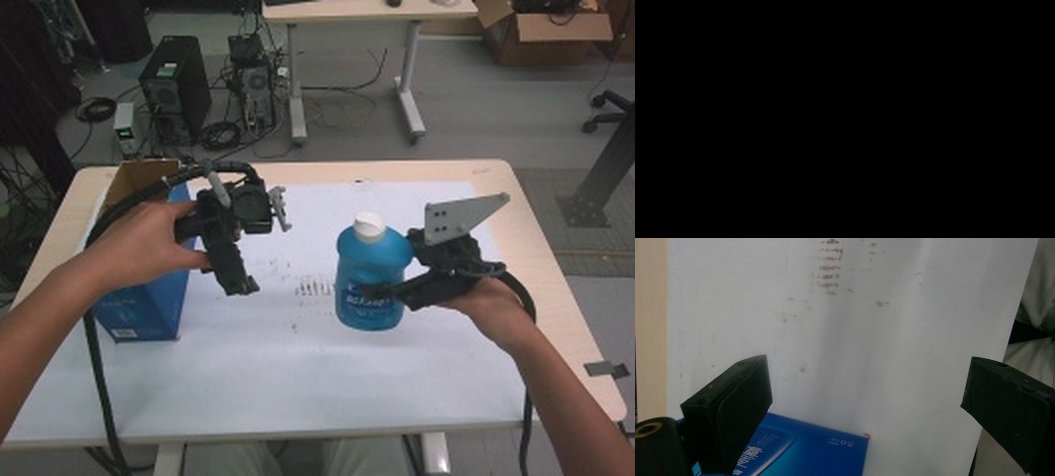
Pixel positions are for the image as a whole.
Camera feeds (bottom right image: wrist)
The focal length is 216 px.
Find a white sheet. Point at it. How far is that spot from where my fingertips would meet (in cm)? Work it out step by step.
Where the fingertips would meet: pixel (863, 371), depth ≈ 11.4 cm
White sheet: pixel (913, 337), depth ≈ 28.1 cm
Forward = object depth − fingertip depth = 28.1 − 11.4 = 16.7 cm
Right of the fingertips ≈ 7.9 cm
Down from the fingertips ≈ -3.3 cm
Straight-line distance = √(forward² + right² + down²) = √(16.7² + 7.9² + (-3.3)²) = 18.8 cm
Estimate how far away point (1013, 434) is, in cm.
7.0
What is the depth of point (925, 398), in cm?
29.0
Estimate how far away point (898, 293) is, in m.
0.276
